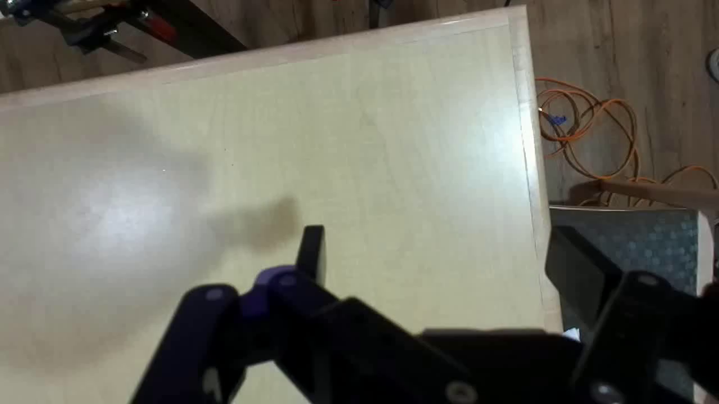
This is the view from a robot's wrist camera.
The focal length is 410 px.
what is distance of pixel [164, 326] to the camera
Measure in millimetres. Depth: 504 millimetres.
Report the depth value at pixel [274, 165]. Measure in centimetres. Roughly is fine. Looks like 48 centimetres.
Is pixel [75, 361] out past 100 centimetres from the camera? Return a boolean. false
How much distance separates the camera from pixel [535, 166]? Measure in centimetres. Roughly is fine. Its depth is about 47 centimetres.
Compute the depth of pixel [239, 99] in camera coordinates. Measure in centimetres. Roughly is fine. About 47 centimetres.
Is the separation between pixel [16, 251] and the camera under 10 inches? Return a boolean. false
